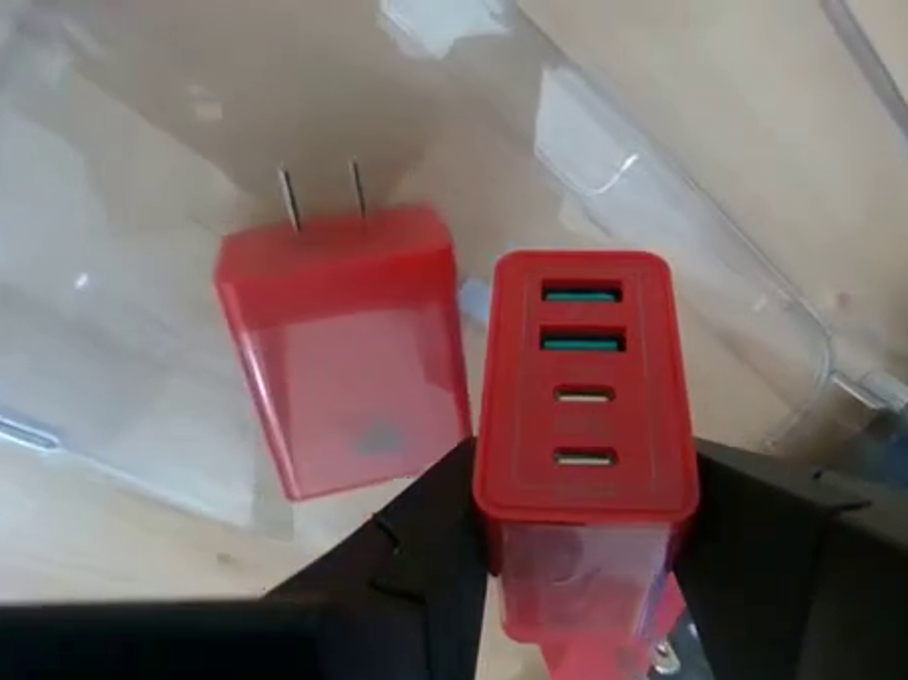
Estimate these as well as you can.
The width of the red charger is 0.028 meters.
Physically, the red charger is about 0.063 meters in length.
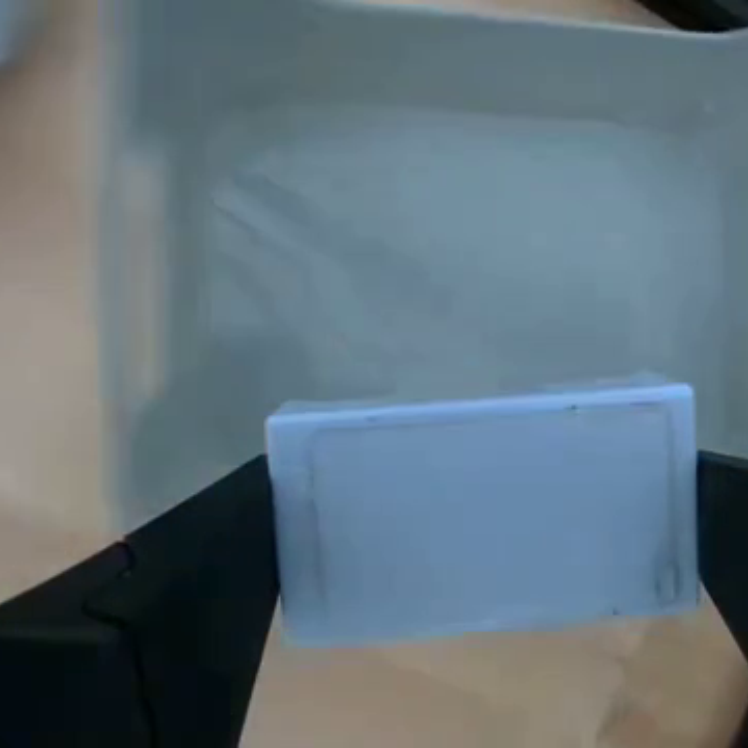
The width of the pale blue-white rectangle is 0.034 meters.
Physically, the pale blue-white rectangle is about 0.060 meters in length.
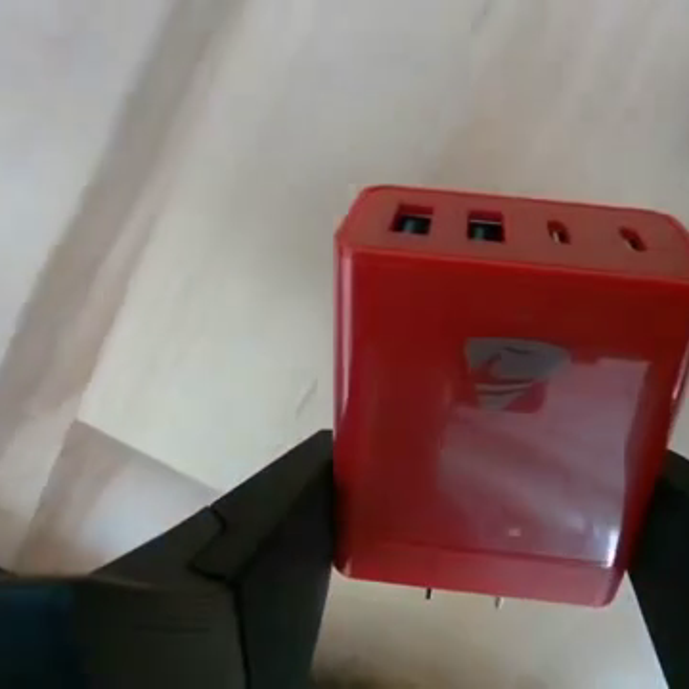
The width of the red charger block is 0.042 meters.
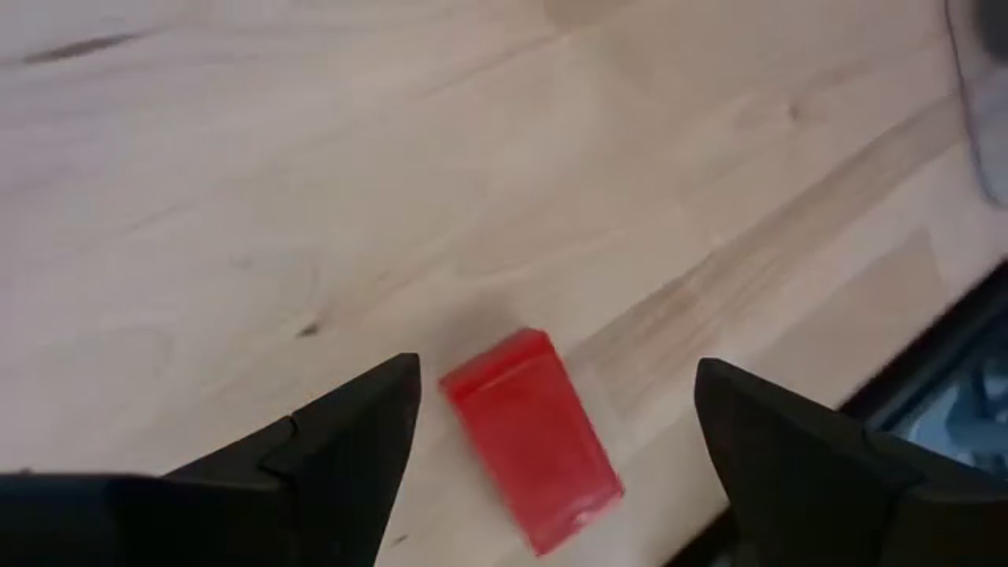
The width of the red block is 0.036 meters.
